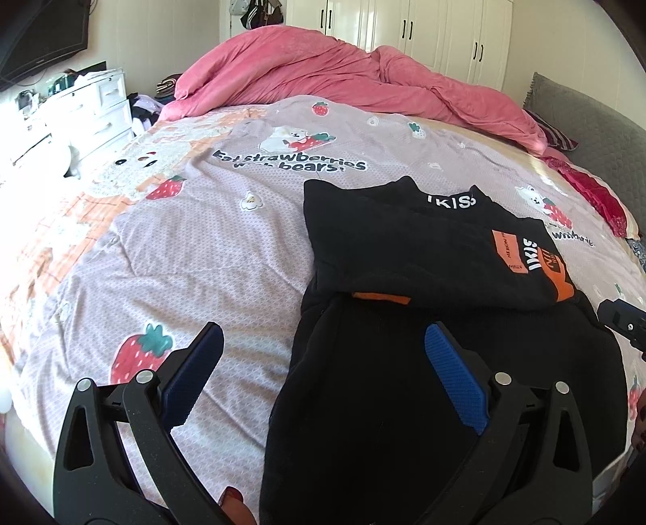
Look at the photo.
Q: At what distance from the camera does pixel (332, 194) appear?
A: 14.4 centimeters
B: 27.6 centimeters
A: B
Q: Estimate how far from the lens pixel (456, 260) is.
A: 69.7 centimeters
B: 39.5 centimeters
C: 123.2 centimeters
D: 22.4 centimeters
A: D
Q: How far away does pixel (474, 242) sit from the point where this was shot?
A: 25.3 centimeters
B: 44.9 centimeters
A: A
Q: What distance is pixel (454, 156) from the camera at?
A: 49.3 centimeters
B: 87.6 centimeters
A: A
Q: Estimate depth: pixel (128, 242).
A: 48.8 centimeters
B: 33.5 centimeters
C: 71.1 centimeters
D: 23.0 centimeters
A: D
